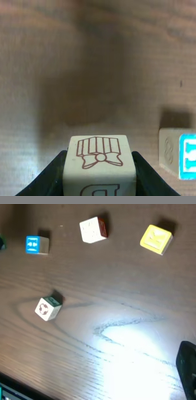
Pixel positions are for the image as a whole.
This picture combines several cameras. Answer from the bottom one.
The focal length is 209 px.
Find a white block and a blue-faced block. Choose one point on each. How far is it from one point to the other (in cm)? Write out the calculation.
White block: pixel (93, 230), depth ≈ 31.0 cm
Blue-faced block: pixel (37, 245), depth ≈ 36.1 cm
Gap across the image ≈ 9.2 cm
Depth gap = 36.1 - 31.0 = 5.1 cm
Straight-line distance = sqrt(gap across the image^2 + depth gap^2) = sqrt(9.2^2 + 5.1^2) = 10.5 cm
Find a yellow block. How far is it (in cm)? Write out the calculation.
Pixel: (155, 239)
Edges: (143, 233), (168, 245)
Size in the image = sqrt((168 - 143)^2 + (245 - 233)^2) = 28 px
Physical size ≈ 3.4 cm
Depth = focal length * physical size / size in the image = 209 * 3.4 / 28 = 25.4 cm
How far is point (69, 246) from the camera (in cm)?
36.5
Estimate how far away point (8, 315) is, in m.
0.448
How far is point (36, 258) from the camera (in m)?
0.402
